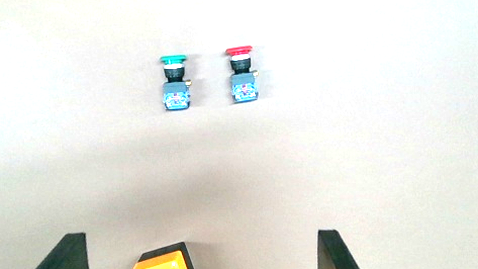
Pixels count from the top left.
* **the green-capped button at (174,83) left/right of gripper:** left
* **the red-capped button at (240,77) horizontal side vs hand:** right
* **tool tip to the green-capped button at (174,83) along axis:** 0.40 meters
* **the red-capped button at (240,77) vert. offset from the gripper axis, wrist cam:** up by 0.04 meters
